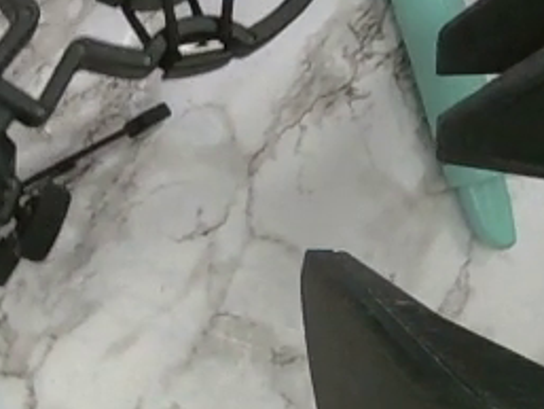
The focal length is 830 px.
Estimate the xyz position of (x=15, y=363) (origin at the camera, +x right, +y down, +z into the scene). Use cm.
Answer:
(-11.0, 6.8, 34.7)

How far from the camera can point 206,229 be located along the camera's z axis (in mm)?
390

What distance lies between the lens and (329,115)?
425mm

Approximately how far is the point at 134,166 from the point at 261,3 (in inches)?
4.30

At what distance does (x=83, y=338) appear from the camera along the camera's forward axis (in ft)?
1.180

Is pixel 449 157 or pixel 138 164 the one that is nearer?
pixel 449 157

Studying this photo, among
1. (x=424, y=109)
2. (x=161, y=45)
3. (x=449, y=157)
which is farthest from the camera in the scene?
(x=424, y=109)

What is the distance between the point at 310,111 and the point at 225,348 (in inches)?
4.92

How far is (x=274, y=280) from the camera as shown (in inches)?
15.76

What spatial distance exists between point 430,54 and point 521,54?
159mm

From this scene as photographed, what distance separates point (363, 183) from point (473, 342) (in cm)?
32.6

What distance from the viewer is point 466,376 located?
0.092m

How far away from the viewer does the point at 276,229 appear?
40.4 centimetres

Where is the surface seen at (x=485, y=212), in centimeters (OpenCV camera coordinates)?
(10.4, 0.4, 42.9)

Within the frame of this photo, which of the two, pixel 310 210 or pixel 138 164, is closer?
pixel 138 164

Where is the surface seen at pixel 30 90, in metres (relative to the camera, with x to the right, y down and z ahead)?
(-0.110, -0.052, 0.365)

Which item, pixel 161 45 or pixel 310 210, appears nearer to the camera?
pixel 161 45

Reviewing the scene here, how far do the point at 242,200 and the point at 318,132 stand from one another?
0.180 feet

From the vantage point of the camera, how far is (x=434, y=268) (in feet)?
1.434

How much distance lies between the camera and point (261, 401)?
389mm

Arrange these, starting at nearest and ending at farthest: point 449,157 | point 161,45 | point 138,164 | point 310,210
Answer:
point 161,45 < point 449,157 < point 138,164 < point 310,210

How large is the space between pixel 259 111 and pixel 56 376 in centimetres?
15.9

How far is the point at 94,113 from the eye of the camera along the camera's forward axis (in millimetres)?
375
